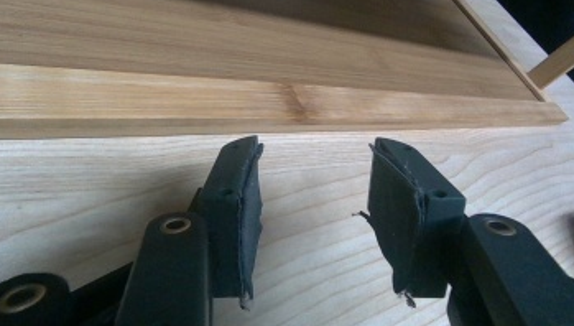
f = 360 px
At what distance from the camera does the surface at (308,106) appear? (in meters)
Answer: 0.154 meters
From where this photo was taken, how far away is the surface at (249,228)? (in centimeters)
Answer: 8.3 centimeters
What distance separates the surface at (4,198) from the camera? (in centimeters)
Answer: 9.0 centimeters
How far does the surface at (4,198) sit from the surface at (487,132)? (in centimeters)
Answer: 26.6 centimeters
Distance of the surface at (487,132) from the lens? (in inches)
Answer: 9.8 inches
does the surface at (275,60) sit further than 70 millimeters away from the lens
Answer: yes
